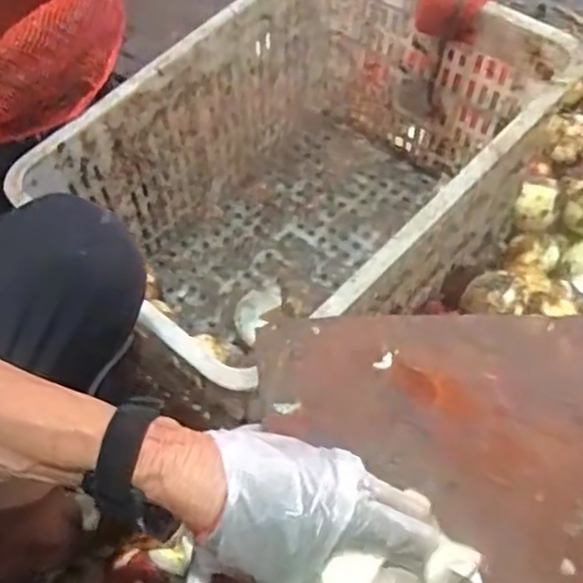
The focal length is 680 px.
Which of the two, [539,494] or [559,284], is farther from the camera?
[559,284]

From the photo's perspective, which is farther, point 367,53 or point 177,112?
point 367,53

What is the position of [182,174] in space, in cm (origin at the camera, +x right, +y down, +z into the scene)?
(-14.1, -15.0, 87.5)

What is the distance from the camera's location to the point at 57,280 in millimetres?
415

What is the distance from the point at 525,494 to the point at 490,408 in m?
0.067

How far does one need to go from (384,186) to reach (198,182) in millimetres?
275

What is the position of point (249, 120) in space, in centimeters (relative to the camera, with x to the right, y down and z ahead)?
(-5.9, -23.1, 93.9)

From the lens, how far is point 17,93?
0.653m

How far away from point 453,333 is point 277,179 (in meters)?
0.511

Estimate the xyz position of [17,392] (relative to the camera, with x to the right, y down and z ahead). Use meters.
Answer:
(-0.142, 0.052, 0.337)

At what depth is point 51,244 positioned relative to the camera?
415mm

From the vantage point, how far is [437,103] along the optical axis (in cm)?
91.0

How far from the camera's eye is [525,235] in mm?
1008

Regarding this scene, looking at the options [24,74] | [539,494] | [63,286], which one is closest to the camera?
[63,286]

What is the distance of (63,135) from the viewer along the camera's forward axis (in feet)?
2.337

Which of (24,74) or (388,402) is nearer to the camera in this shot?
(388,402)

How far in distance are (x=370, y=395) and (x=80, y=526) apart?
0.333 m

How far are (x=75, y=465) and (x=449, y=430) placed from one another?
0.288 m

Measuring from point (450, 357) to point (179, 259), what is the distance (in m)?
0.486

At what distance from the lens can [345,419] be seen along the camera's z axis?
0.514 meters

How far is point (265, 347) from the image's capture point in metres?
0.543

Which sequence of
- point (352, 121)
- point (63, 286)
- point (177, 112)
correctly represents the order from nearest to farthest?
point (63, 286) < point (177, 112) < point (352, 121)

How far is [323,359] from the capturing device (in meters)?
0.539
